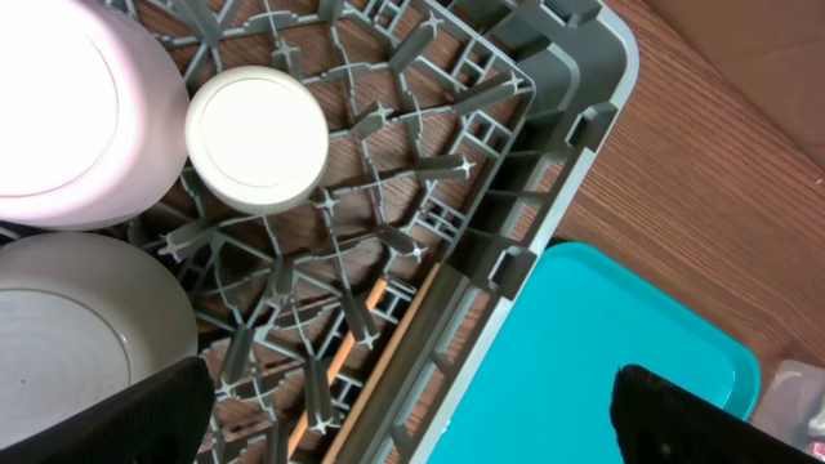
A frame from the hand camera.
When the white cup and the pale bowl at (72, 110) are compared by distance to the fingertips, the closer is the white cup.
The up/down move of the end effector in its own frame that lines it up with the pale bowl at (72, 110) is 1.7 in up.
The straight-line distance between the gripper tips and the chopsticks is 8.3 in.
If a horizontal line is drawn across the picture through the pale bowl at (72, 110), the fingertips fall below it.
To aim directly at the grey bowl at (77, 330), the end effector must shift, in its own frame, down.
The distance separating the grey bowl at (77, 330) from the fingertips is 6.7 in.
